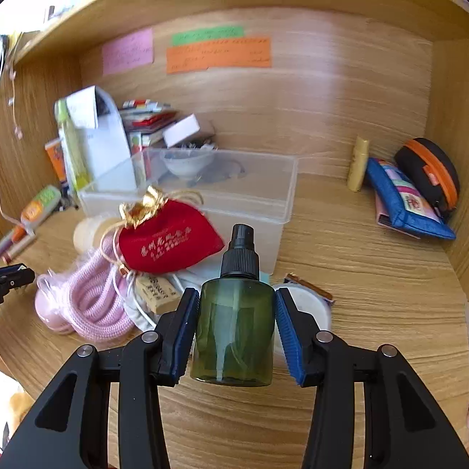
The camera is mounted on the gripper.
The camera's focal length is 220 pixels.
Prompt: the dark green bottle near column 233, row 347 how wide
In centimeters, please. Format: JSON
Response: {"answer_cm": 3.5}

Prompt: Where along the depth axis is the dark green bottle near column 233, row 347, counting from the camera, in centimeters? Format: JSON
Response: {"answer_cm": 8.7}

